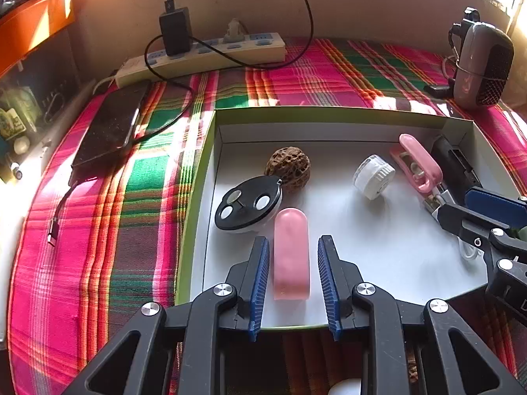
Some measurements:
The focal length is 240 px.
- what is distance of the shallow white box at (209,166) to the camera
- 156 mm
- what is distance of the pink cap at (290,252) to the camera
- 116 mm
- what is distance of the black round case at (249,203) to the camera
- 135 mm
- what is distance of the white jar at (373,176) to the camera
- 150 mm
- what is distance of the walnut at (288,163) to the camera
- 149 mm
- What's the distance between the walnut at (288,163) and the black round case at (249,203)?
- 35 mm
